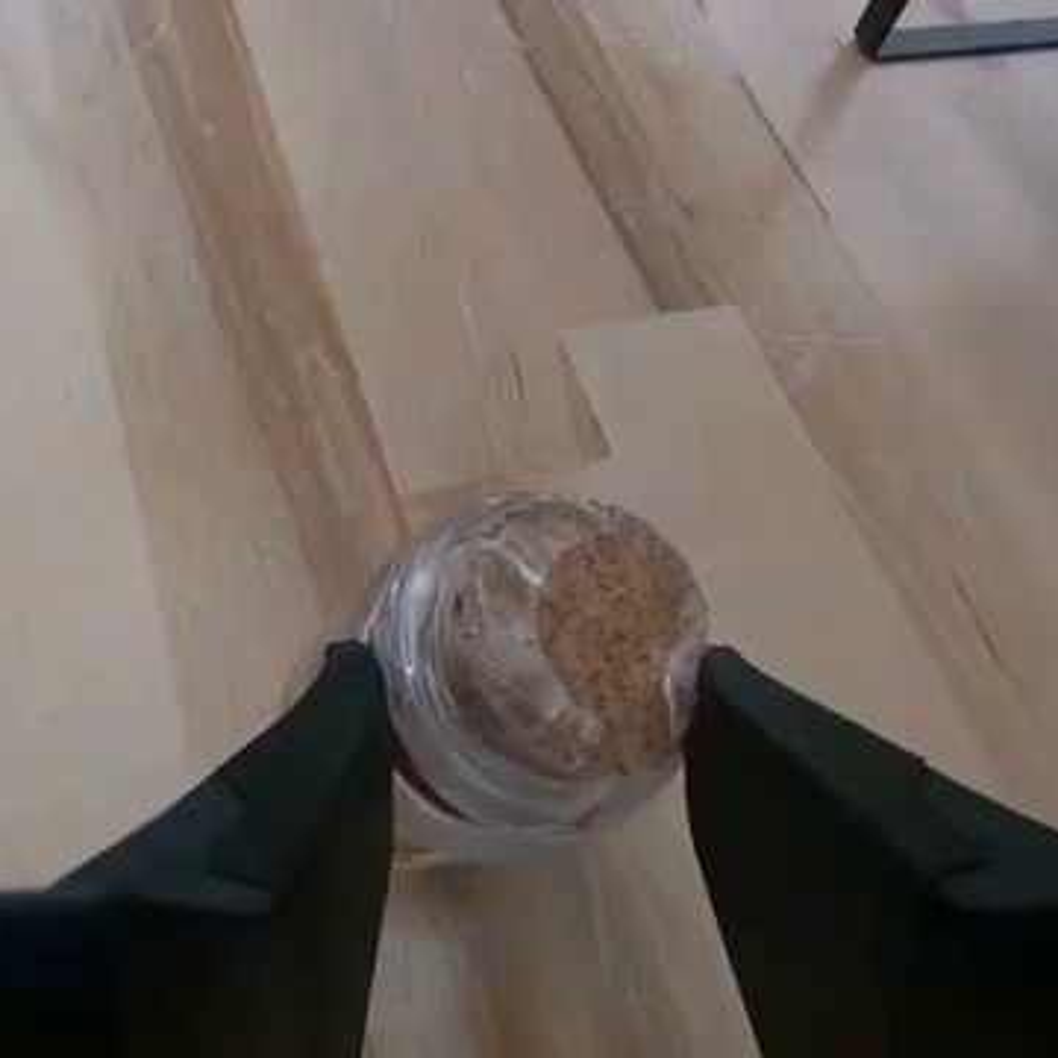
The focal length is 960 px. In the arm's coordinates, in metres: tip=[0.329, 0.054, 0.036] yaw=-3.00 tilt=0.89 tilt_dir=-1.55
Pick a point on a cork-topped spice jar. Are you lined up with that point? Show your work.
Cork-topped spice jar: at (533, 618)
Spot straight below the gripper: (542, 695)
Gap right in the image: about -0.003 m
Gap up in the image: about 0.005 m
Image right, in the arm's axes = (cos(yaw), sin(yaw)) = (cos(-3.00), sin(-3.00)) = (-0.990, -0.141)
Image up, in the arm's axes = (-sin(yaw), cos(yaw)) = (0.141, -0.990)
Move = gap right * image right + gap up * image up = -0.003 * (-0.990, -0.141) + 0.005 * (0.141, -0.990) = (0.004, -0.005) m
Target = tip + move = (0.329, 0.054) + (0.004, -0.005) = (0.333, 0.049) m
Distance to move = sqrt(0.004^2 + (-0.005)^2) = 0.006 m
Lined up (within 0.02 m)? 0.006 < 0.02, so yes
